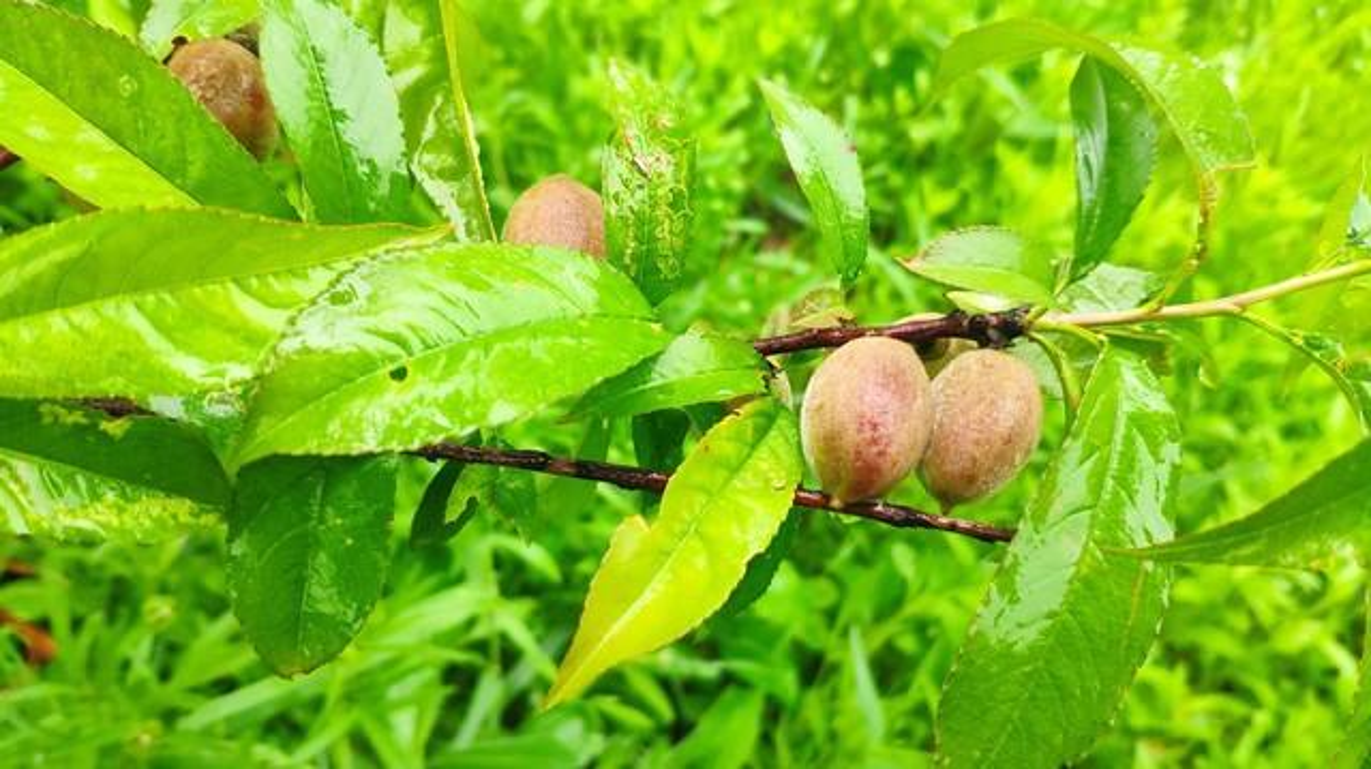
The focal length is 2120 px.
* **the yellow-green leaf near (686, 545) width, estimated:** 1.1 inches
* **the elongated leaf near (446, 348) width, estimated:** 1.5 inches
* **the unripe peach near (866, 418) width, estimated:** 1.2 inches
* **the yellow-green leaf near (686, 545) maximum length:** 3.3 inches
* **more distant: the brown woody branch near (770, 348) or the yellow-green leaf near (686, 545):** the brown woody branch
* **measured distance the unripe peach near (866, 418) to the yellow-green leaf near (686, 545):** 2.2 inches
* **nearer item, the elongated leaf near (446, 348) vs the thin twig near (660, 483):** the elongated leaf
